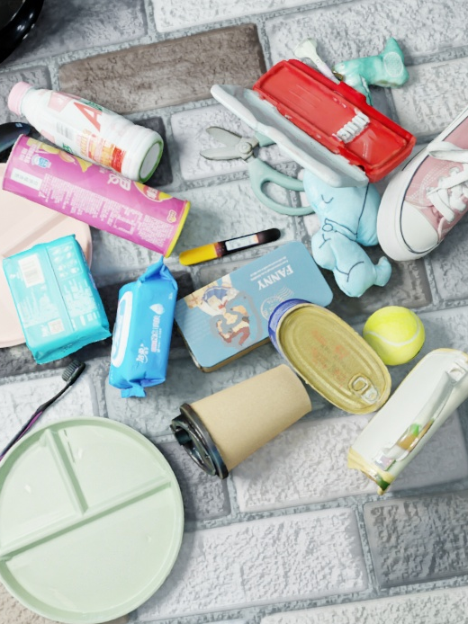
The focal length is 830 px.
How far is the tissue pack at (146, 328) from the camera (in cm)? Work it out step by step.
Opposite edges: (161, 257), (141, 397)
Physical span across the view ≈ 15.9 cm
Span in the image = √((161 - 141)² + (397 - 257)²) = 141 px
Depth = focal length × physical span / span in the image = 830 × 15.9 / 141 = 93.6 cm
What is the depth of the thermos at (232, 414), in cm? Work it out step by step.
Opposite edges: (187, 454), (293, 372)
Physical span across the view ≈ 14.7 cm
Span in the image = √((293 - 187)² + (454 - 372)²) = 134 px
Depth = focal length × physical span / span in the image = 830 × 14.7 / 134 = 91.1 cm
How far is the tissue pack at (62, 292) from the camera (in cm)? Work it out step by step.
Opposite edges: (38, 244), (74, 352)
Physical span across the view ≈ 13.0 cm
Span in the image = √((74 - 38)² + (352 - 244)²) = 114 px
Depth = focal length × physical span / span in the image = 830 × 13.0 / 114 = 94.6 cm
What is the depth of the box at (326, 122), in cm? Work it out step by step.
Opposite edges: (212, 88), (414, 142)
Physical span across the view ≈ 23.7 cm
Span in the image = √((414 - 212)² + (142 - 88)²) = 209 px
Depth = focal length × physical span / span in the image = 830 × 23.7 / 209 = 94.1 cm
